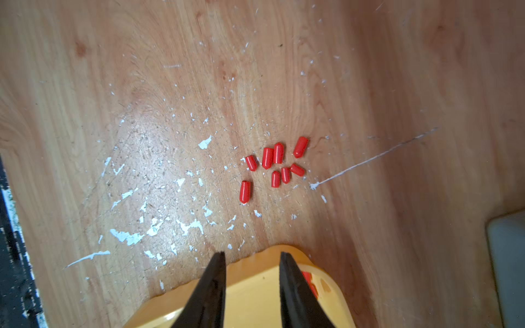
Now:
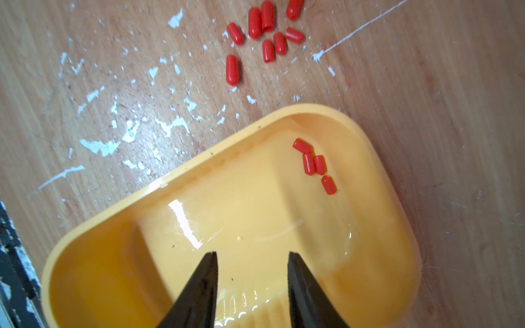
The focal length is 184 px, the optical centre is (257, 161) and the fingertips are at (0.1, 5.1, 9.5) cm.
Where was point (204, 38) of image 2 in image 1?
[226, 160]
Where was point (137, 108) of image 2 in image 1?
[162, 208]
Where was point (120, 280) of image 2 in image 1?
out of view
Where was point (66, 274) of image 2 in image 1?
out of view
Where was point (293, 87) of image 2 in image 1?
[292, 207]
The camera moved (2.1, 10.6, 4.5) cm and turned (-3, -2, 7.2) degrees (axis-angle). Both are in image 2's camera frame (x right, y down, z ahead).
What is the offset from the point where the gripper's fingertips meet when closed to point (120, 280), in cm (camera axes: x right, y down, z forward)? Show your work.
In image 1: out of view, so can't triangulate
Depth ≈ 17.6 cm
Right of the camera ≈ -13.2 cm
Down from the camera ≈ 10.6 cm
From the fingertips = (right, down, depth) − fingertips = (-13.2, 10.6, 17.6) − (0.1, 5.1, 9.5) = (-13.3, 5.5, 8.1) cm
Is that point where the fingertips would close? no
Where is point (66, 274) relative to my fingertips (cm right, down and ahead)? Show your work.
In image 1: out of view, so can't triangulate
Depth ≈ 13.4 cm
Right of the camera ≈ -14.0 cm
Down from the camera ≈ 7.7 cm
From the fingertips = (right, down, depth) − fingertips = (-14.0, 7.7, 13.4) − (0.1, 5.1, 9.5) = (-14.1, 2.6, 3.9) cm
Is that point where the fingertips would close? no
